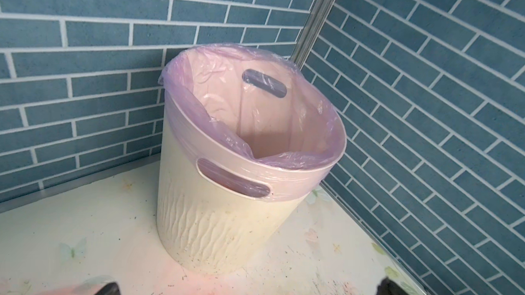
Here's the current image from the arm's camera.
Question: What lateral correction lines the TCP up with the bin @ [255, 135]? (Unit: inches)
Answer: 0.5 to the right

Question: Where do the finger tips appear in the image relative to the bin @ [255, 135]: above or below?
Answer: below

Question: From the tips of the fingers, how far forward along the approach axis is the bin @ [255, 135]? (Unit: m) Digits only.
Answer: 0.393

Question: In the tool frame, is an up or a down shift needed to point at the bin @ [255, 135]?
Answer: down

